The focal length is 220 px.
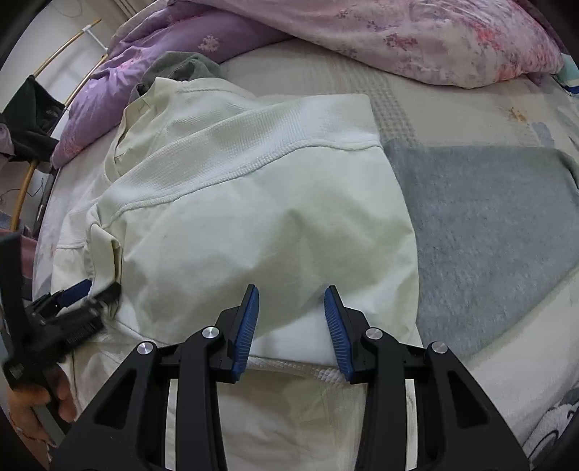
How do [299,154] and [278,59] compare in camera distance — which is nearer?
[299,154]

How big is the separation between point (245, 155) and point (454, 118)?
8.94 inches

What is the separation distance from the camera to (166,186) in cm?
15.6

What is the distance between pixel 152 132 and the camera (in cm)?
21.5

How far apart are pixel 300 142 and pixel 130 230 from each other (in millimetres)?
150

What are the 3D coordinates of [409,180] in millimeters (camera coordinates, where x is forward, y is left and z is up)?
(165, -99, 46)

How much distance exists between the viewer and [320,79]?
22.4 centimetres

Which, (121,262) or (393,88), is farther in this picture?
(393,88)

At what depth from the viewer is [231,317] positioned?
89 millimetres

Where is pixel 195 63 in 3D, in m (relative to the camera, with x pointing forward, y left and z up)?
(0.218, 0.133, 0.236)

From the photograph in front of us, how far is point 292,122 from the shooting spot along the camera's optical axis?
0.155m

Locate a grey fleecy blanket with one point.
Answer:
[489, 225]

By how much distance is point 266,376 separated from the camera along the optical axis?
0.143 metres

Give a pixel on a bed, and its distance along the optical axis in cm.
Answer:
[452, 120], 17.2 cm

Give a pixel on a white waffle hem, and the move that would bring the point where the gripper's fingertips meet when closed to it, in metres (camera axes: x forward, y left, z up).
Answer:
(297, 366), offset (-0.020, -0.002, -0.036)

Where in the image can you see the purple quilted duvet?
(119,91)

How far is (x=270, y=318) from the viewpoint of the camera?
0.121 metres

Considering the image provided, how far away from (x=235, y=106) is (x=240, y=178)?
112 millimetres

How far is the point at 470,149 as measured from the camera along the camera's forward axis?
15.9 centimetres

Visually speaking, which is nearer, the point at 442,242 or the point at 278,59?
the point at 442,242

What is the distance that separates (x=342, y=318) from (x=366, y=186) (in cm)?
8.2
